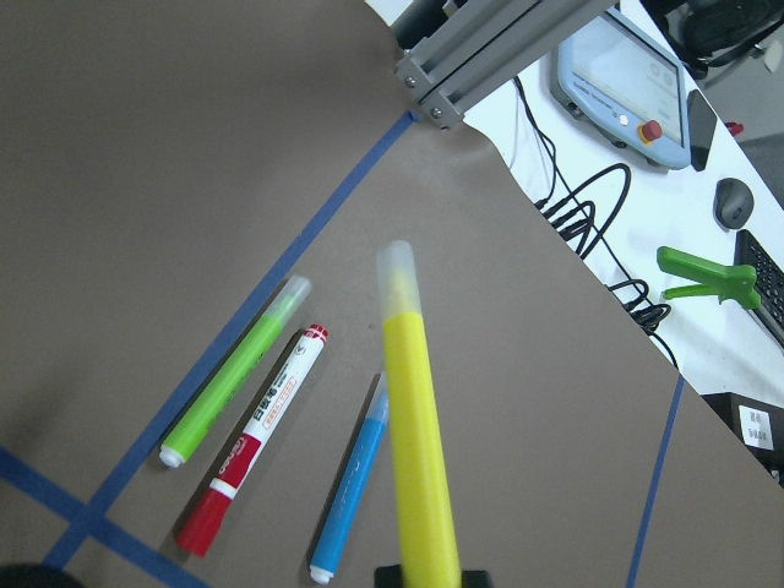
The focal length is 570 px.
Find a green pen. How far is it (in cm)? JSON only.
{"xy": [194, 425], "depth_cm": 30.6}
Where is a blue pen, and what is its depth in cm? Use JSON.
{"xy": [333, 539], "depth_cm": 33.3}
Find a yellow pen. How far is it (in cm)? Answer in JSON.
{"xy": [425, 527], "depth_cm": 14.4}
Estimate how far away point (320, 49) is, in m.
0.429
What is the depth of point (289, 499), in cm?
33.7
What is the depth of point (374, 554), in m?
0.358
